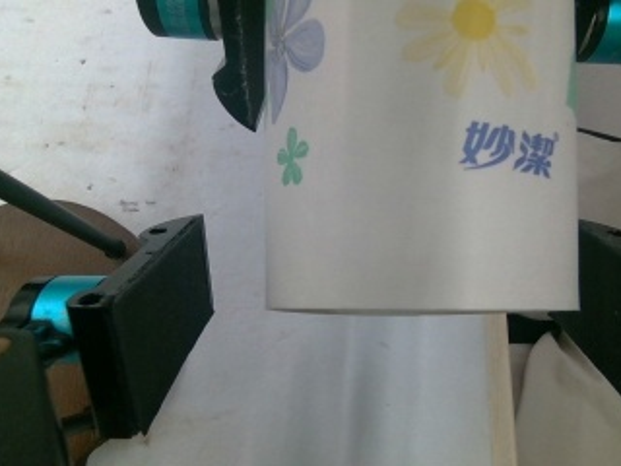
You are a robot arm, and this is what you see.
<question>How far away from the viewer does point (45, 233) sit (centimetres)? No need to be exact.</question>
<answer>About 18 cm from the camera.</answer>
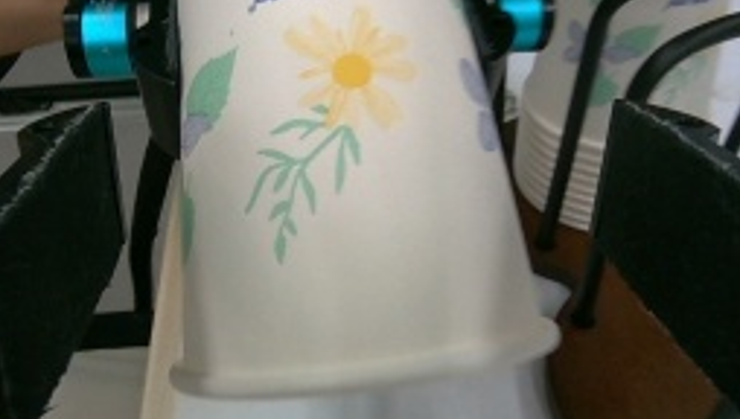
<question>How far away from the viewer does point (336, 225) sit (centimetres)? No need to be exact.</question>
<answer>About 9 cm from the camera.</answer>
